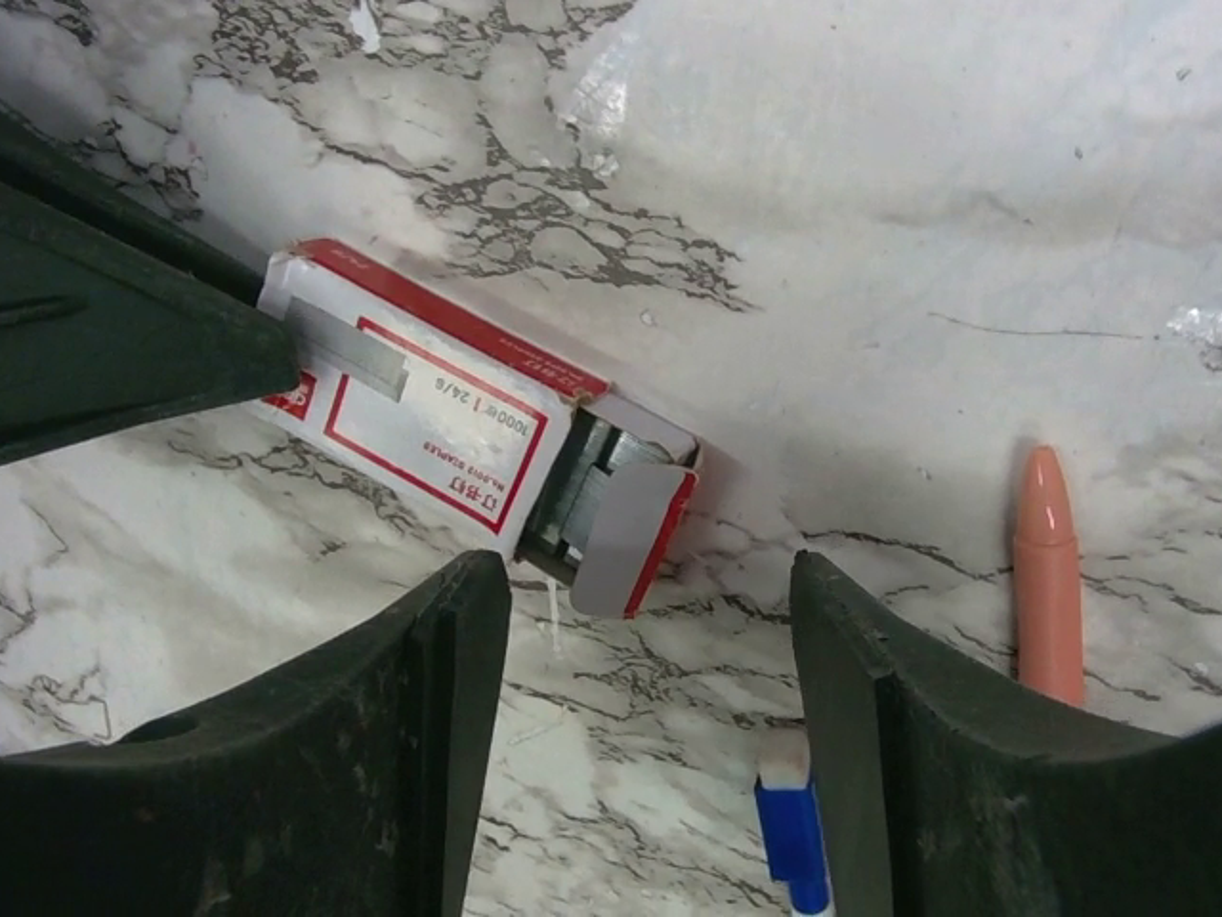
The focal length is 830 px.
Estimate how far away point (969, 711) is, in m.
0.076
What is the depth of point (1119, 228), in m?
0.137
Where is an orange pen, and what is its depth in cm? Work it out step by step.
Location: (1043, 533)
Endpoints: (1014, 577), (1078, 575)
Span in pixels = sqrt((1078 - 1014)^2 + (577 - 575)^2) = 64 px
True span ≈ 1.1 cm
Distance from the camera = focal length * true span / span in pixels = 830 * 1.1 / 64 = 14.3 cm
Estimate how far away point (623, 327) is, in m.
0.163
